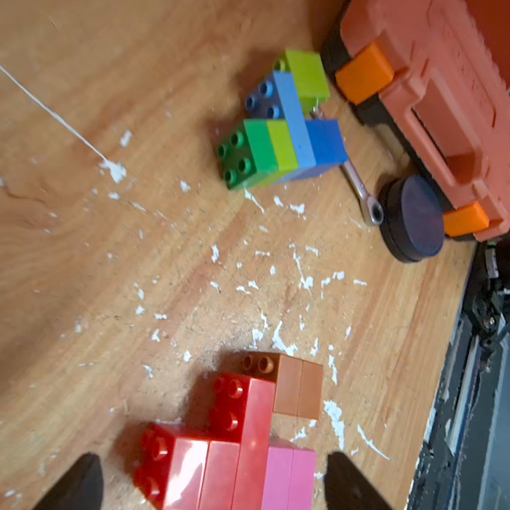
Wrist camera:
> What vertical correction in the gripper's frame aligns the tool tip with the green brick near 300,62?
up: 108 mm
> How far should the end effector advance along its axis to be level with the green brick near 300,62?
189 mm
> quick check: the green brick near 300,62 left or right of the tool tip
right
